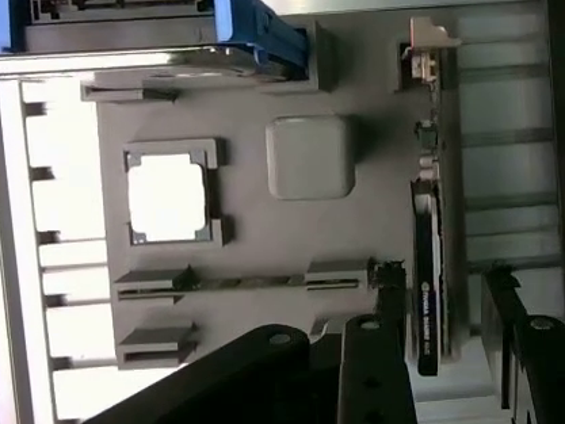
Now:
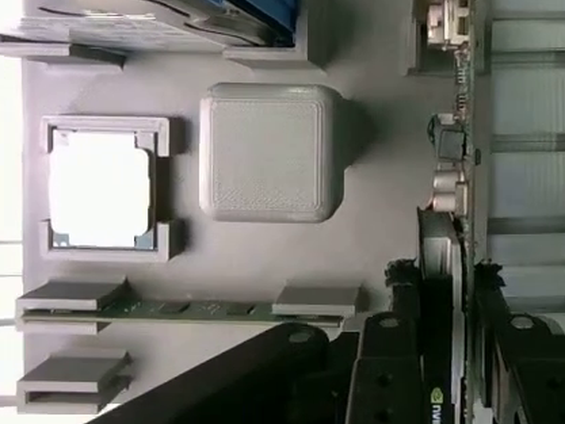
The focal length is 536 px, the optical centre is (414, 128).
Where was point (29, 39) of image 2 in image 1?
[111, 88]
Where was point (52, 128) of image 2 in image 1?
[126, 153]
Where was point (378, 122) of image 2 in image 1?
[375, 131]
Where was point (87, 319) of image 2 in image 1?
[166, 294]
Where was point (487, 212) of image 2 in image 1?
[464, 194]
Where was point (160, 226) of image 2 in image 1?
[214, 222]
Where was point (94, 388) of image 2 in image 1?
[175, 347]
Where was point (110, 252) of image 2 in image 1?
[177, 244]
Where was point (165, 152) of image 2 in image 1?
[214, 165]
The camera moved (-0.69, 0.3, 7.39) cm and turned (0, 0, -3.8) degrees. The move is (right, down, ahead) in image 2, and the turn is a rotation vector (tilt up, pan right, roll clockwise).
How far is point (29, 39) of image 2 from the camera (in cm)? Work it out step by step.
Same point in image 1: (111, 88)
Lens distortion: too large to triangulate
Depth ~ 19.5 cm
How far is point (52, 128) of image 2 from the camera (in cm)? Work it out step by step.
Same point in image 1: (126, 153)
Lens distortion: too large to triangulate
Depth ~ 23.3 cm
